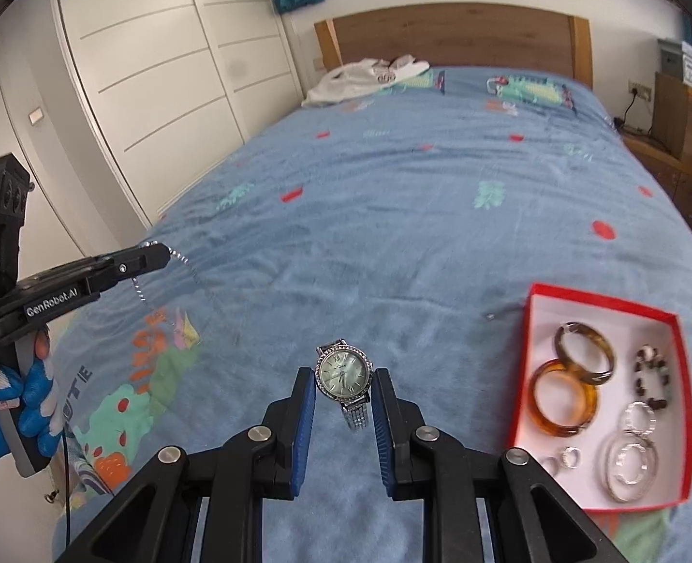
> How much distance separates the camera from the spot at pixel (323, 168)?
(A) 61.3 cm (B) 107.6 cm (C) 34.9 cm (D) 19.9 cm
A
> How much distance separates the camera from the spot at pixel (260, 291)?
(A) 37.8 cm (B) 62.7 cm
A
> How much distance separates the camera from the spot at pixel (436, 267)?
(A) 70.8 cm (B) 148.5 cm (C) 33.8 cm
C
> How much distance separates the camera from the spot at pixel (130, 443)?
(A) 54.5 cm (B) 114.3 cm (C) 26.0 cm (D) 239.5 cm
C
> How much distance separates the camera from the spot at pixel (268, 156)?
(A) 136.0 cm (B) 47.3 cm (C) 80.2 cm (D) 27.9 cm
C
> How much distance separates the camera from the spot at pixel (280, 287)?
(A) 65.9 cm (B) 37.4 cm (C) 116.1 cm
B
